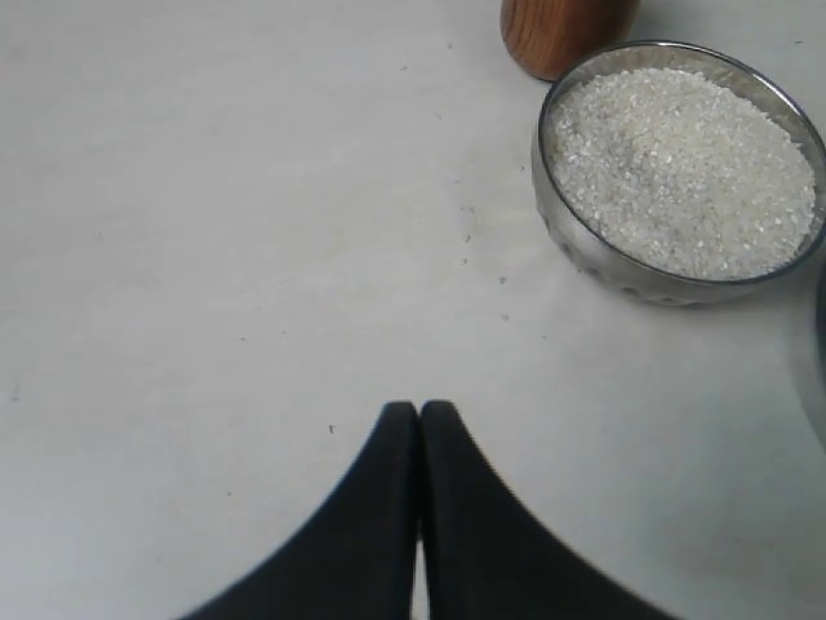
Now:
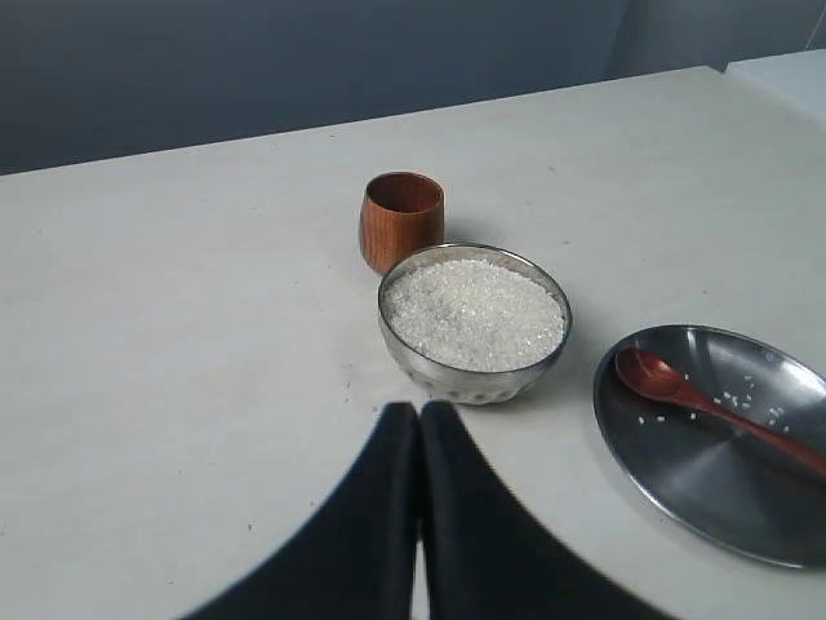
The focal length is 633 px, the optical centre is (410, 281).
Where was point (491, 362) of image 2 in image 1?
[700, 257]
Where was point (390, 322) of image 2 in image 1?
[553, 171]
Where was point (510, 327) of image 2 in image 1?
[731, 196]
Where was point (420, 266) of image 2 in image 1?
[598, 73]
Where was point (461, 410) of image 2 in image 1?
[621, 296]
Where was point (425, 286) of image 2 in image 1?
[602, 107]
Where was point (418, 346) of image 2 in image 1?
[593, 218]
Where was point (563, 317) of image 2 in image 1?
[816, 189]
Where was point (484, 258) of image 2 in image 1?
[699, 70]
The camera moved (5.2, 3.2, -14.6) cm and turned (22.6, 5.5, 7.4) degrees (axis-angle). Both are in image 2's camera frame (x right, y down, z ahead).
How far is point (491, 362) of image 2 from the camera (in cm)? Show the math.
Same point in image 1: (700, 257)
Lens distortion: small
Without the rotation = (700, 257) rotated by (-22.6, -5.5, -7.4) degrees = (653, 477)
Disparity in x = 653 − 491 = 162 px
Pixels from centre = 653 − 410 = 243 px
Depth = (focal length × move right − pixels from centre × move ahead) ÷ disparity = (633 × 5.2 − 243 × (-14.6)) ÷ 162 = (3291.6 − (-3547.8)) ÷ 162 = 6839.4 ÷ 162 = 42.2 cm
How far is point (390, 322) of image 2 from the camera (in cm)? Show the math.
Same point in image 1: (553, 171)
Lens distortion: small
Without the rotation = (553, 171) rotated by (-22.6, -5.5, -7.4) degrees = (491, 410)
Disparity in x = 491 − 390 = 101 px
Pixels from centre = 491 − 410 = 81 px
Depth = (focal length × move right − pixels from centre × move ahead) ÷ disparity = (633 × 5.2 − 81 × (-14.6)) ÷ 101 = (3291.6 − (-1182.6)) ÷ 101 = 4474.2 ÷ 101 = 44.3 cm
